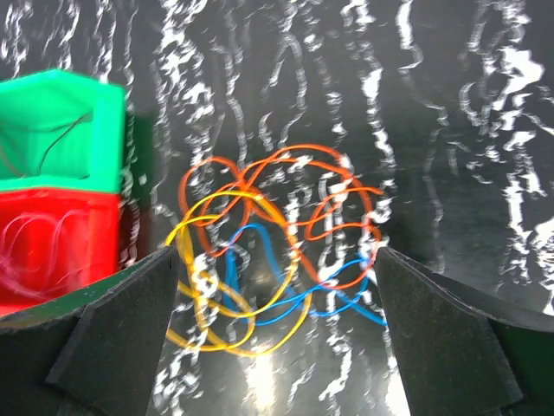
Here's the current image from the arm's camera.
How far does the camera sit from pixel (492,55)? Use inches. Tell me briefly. 11.7 inches.
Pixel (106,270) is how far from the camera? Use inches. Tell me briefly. About 13.5 inches from the camera.
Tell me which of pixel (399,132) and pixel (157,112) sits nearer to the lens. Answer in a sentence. Pixel (399,132) is the nearer one.
